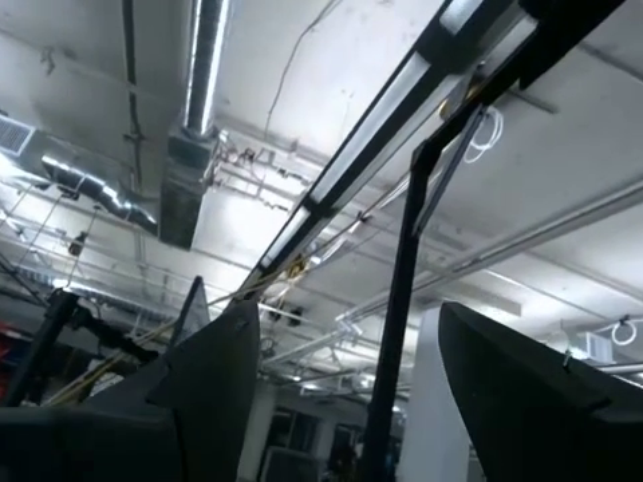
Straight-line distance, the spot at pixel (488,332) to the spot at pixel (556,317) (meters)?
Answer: That's roughly 2.939 meters.
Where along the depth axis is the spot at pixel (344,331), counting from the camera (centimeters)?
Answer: Close to 365.0 centimeters.
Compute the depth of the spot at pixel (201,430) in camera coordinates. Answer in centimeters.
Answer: About 6.5 centimeters.
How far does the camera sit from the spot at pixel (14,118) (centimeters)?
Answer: 231.8 centimeters.
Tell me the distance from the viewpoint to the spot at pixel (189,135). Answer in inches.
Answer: Looks like 74.9 inches.
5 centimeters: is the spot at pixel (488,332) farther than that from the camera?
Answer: Yes
